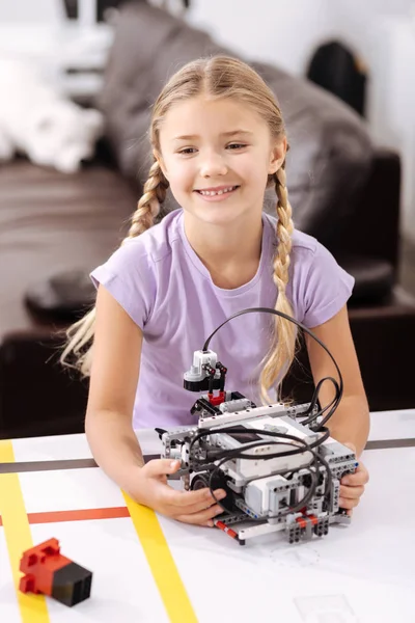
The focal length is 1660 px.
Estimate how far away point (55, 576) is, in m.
1.495
